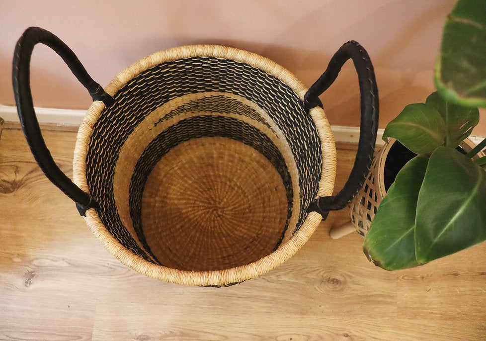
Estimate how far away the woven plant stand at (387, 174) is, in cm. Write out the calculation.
Opposite edges: (343, 236), (464, 140)
Actual size: about 33.0 cm
Apparent size = sqrt((464 - 343)^2 + (236 - 140)^2) = 154 px
Focal length: about 330 px
Depth = focal length * actual size / apparent size = 330 * 33.0 / 154 = 70.7 cm
